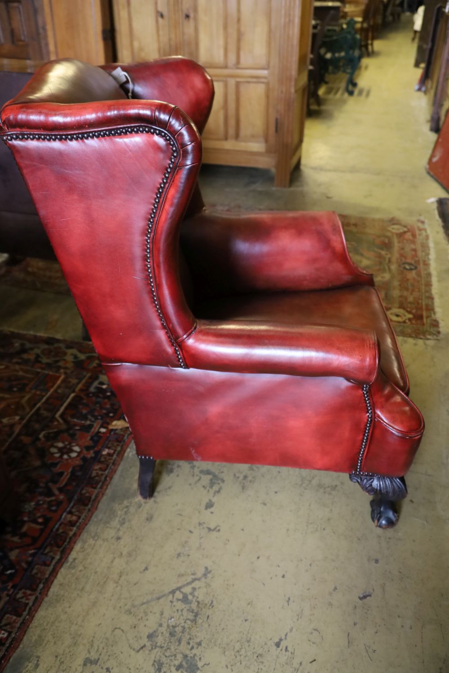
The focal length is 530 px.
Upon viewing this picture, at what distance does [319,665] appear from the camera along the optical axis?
1140mm

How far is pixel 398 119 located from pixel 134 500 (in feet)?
15.9

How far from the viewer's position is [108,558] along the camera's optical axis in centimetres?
136

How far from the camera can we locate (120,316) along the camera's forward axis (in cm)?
114

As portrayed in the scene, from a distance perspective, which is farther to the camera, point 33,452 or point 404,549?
point 33,452

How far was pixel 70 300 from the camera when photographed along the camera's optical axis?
8.07 ft

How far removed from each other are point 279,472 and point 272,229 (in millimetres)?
737

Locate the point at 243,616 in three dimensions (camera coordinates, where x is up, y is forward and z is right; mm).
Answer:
(-657, 1230, 44)

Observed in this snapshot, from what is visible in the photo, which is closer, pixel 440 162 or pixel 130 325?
pixel 130 325

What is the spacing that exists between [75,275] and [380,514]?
1.01 m

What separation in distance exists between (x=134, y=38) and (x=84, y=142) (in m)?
3.00

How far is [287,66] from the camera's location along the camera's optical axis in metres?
3.23

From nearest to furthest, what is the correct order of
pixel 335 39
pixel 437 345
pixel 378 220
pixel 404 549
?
pixel 404 549 < pixel 437 345 < pixel 378 220 < pixel 335 39

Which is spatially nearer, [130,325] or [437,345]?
[130,325]

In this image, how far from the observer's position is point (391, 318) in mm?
2301

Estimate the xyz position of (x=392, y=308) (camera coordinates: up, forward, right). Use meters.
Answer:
(0.12, 2.36, 0.76)

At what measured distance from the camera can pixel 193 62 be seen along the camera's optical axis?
146 centimetres

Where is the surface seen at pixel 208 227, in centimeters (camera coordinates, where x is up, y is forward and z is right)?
(33, 158, -5)

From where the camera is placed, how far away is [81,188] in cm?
98

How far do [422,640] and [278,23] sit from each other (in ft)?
10.5

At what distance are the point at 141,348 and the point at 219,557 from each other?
23.6 inches

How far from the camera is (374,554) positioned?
1.36m

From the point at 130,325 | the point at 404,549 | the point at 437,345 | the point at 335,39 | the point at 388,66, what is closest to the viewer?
the point at 130,325
